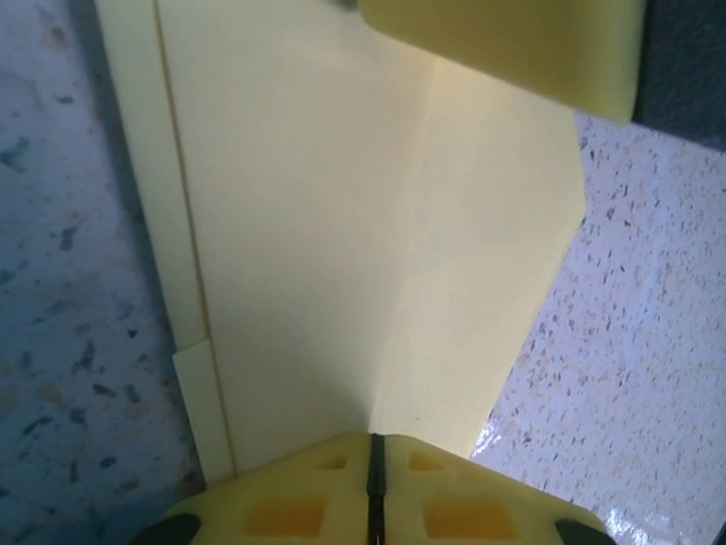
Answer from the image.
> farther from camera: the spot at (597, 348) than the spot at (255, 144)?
yes
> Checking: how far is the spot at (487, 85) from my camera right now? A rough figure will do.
The spot at (487, 85) appears at a camera distance of 4 in.
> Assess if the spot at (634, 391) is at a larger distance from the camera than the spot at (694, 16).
yes
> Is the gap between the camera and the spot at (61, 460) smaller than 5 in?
yes
